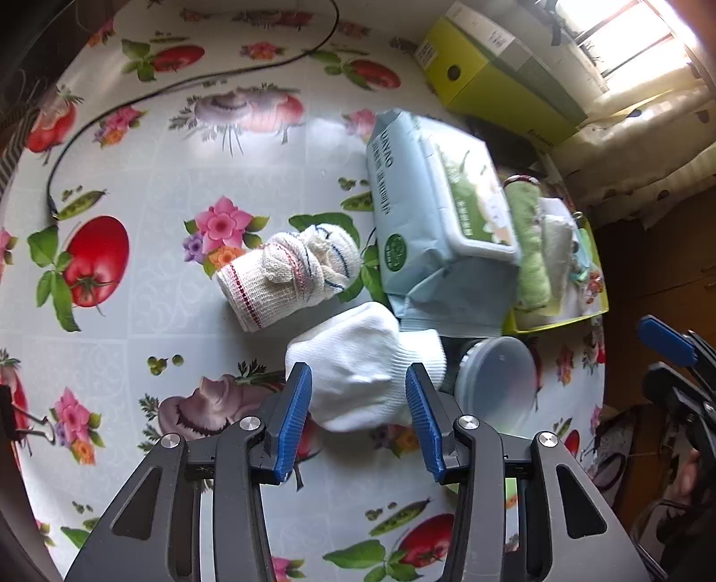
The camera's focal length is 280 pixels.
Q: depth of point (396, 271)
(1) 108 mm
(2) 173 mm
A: 2
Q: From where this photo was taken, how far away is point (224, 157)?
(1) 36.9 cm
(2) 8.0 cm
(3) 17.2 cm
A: 3
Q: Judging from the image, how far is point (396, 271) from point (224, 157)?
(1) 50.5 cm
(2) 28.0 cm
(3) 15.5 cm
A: 3
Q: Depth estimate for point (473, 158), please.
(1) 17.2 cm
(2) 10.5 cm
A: 1
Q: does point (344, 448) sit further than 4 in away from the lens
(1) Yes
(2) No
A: 1
